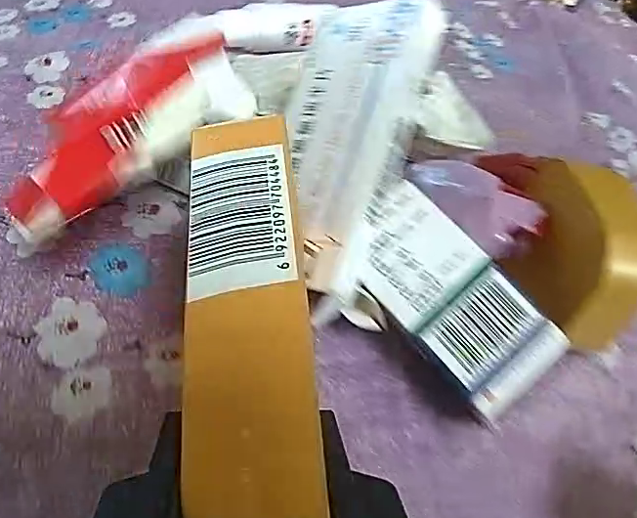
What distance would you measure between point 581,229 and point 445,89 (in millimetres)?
113

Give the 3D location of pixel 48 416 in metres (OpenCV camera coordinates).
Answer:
(-0.077, 0.046, 0.156)

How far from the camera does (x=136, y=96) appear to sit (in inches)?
6.75

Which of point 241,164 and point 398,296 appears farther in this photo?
point 398,296

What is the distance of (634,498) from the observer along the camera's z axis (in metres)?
0.192

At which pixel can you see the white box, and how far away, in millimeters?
[371,113], 186 millimeters

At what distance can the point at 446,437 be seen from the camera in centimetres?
19.0

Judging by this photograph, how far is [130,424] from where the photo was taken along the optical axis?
163 millimetres

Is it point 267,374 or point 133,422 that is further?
point 133,422

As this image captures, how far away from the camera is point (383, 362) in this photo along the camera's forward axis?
0.673ft

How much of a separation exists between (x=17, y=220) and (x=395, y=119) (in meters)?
0.120

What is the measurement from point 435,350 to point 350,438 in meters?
0.038

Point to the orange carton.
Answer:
[249,367]

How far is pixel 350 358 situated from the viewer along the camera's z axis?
20.3 cm

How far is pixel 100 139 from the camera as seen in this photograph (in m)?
0.165

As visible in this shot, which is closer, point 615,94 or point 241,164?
point 241,164

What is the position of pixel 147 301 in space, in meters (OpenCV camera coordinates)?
(-0.057, 0.014, 0.196)

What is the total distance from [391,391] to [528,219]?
0.083 m

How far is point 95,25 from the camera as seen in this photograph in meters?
0.321
